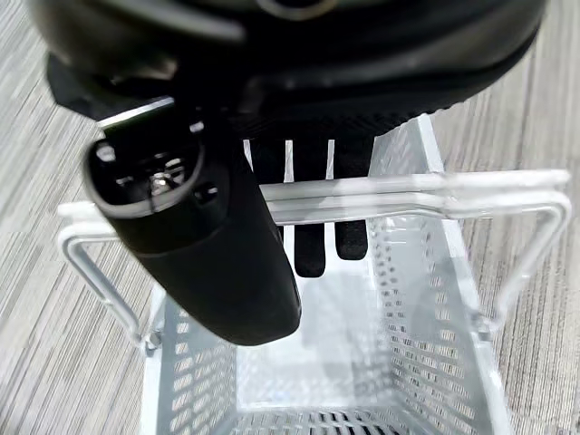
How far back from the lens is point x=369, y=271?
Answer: 373mm.
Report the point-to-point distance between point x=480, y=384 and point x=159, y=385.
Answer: 223mm.
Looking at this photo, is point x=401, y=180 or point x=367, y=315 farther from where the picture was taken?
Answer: Point x=367, y=315.
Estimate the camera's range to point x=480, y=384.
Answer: 180mm.
